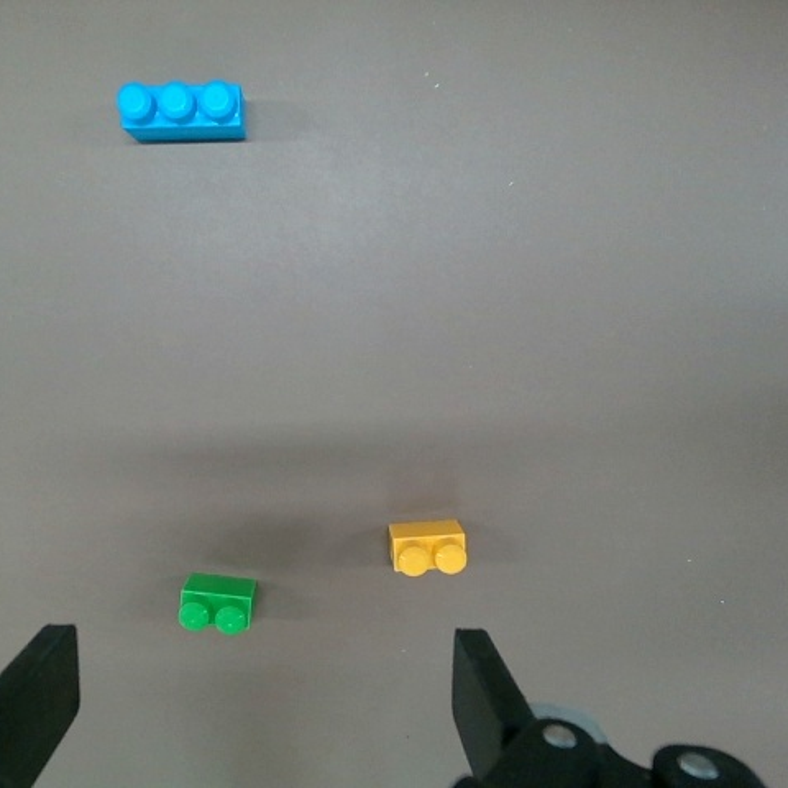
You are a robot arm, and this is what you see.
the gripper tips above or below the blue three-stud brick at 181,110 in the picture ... below
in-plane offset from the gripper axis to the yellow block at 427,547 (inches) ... right: 4.4, then down: 3.8
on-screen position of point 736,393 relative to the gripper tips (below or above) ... above
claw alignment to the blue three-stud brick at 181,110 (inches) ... left: 3.5, then up: 10.0
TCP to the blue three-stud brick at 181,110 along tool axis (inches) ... 13.5
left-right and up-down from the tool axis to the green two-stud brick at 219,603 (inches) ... left: 2.7, then down: 5.8
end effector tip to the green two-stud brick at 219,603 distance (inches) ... 16.2
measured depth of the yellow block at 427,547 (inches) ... 21.4
